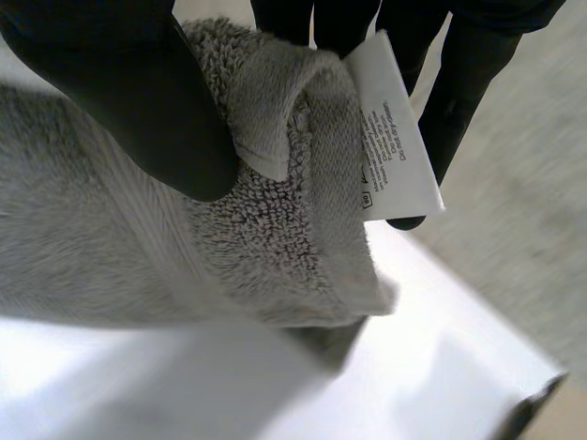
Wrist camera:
Where along the depth axis is the point at 499,89, counting from the camera, in cm? Just the number.
49.8
the camera and the point at 540,47 more than 77 cm apart? Yes or no?
no
How far away does the point at 148,365 sit from the point where this was shot, in cm? Just the number.
20.2
How far is the point at 233,334 from me, looking through this camera, in cm? Just the number.
24.8
